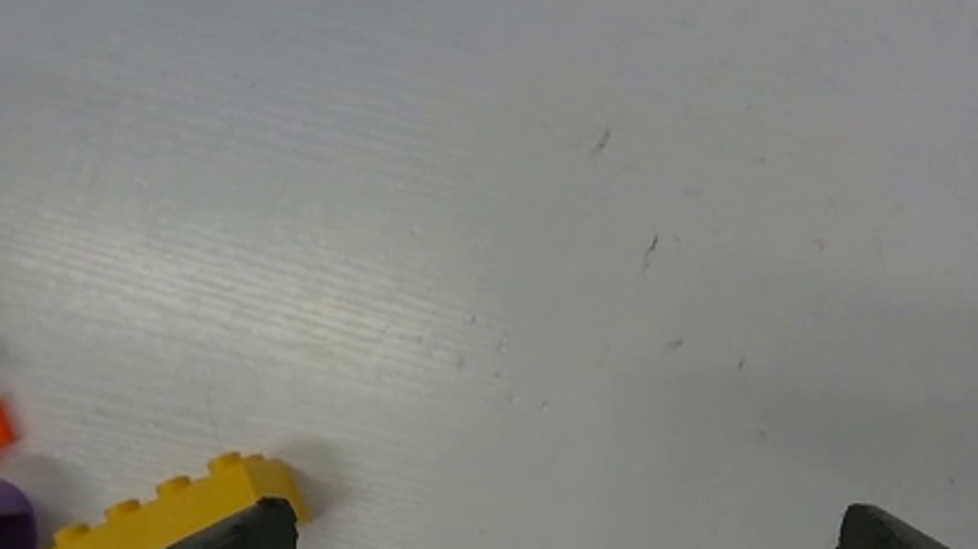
[INFO] the yellow brick at [136, 530] left/right from fingers: left: 120 millimetres
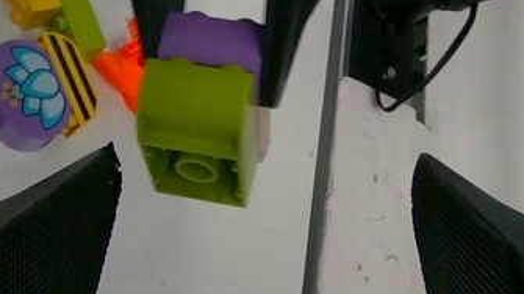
[INFO] the green brick at [196, 110] left/right from fingers: left: 19 millimetres
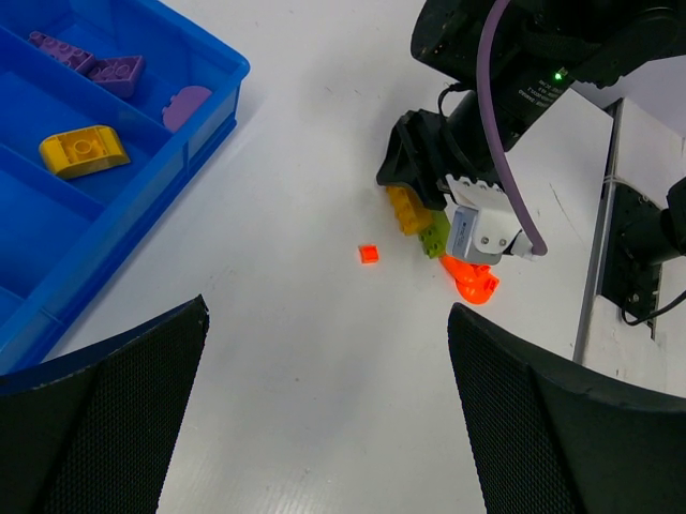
[INFO] the bright blue plastic bin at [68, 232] left/right from fingers: left: 222 millimetres
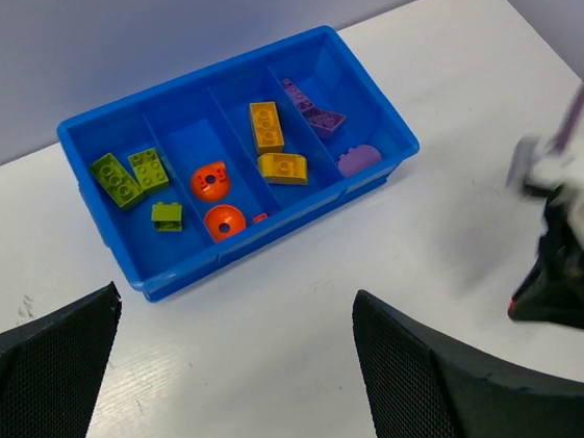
[INFO] the olive-green plastic brick at [110, 174] left/right from fingers: left: 156 millimetres
